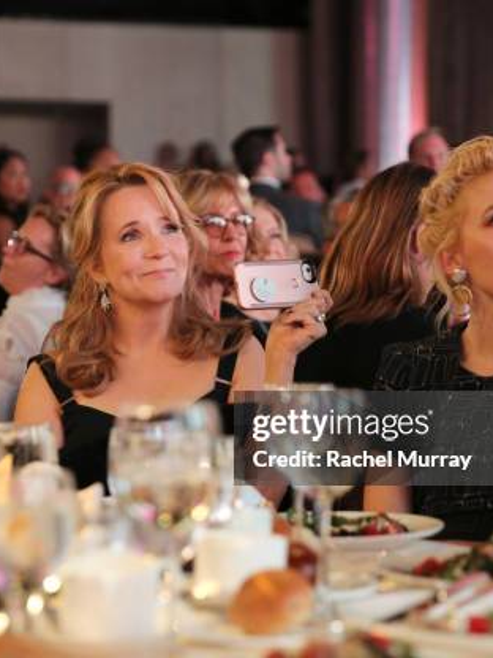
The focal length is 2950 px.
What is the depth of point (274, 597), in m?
3.039
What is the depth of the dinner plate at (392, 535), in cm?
393.0
